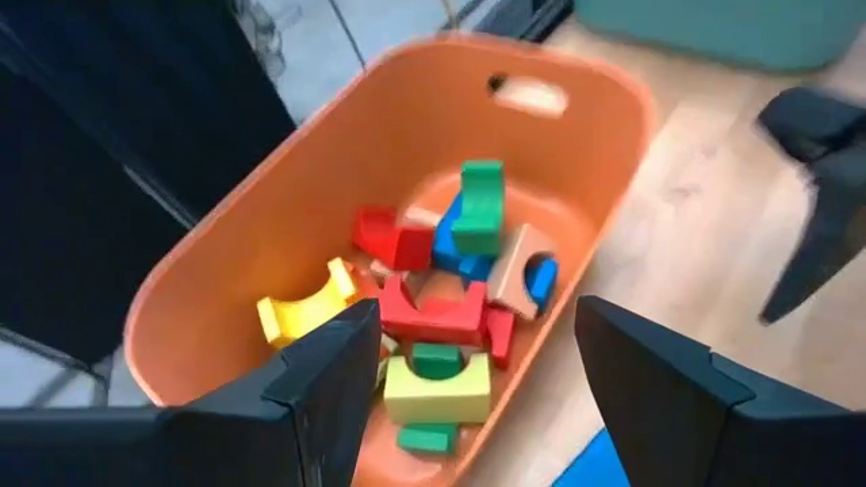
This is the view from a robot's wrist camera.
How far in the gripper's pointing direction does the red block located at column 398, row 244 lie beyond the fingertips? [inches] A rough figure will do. 7
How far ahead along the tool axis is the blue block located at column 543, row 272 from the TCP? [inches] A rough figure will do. 6
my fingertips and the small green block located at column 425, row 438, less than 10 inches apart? Yes.
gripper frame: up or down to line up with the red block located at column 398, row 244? down
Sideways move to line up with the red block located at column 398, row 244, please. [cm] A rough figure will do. left: 4
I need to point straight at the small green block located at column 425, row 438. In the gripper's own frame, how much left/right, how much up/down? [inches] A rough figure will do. left: 1 and down: 5
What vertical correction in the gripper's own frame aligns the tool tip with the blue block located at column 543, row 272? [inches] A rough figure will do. down: 2
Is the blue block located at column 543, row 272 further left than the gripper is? No.
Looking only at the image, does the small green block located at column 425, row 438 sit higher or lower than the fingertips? Lower.
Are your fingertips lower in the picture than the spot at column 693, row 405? No.
